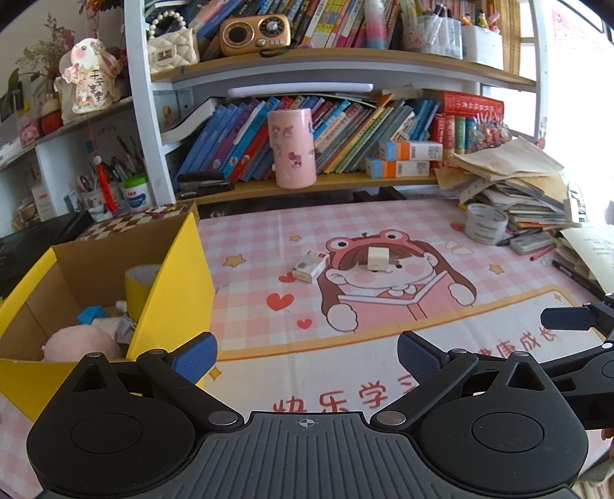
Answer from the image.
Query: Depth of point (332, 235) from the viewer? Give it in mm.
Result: 475 mm.
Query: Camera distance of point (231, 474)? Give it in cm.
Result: 4.3 cm.
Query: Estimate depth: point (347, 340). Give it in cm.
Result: 28.6 cm.
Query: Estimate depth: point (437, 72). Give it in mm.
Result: 539 mm.
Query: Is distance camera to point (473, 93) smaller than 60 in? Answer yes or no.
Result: Yes.
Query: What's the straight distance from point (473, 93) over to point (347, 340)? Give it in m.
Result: 0.924 m.
